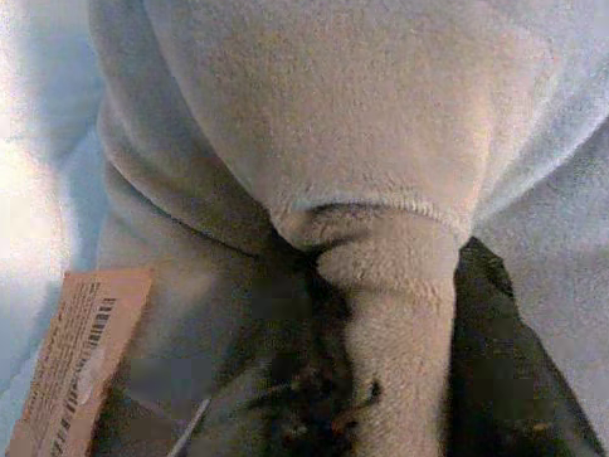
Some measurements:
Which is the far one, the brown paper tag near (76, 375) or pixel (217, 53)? That's the brown paper tag near (76, 375).
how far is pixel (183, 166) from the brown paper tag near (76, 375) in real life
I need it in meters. 0.045 meters or so.
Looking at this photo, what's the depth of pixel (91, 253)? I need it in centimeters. Looks like 15.2 centimeters.
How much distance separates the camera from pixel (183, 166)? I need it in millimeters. Pixel (183, 166) sits about 94 millimeters away.
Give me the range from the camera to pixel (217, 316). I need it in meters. It's about 0.084 meters away.
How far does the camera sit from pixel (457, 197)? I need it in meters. The camera is 0.066 meters from pixel (457, 197).
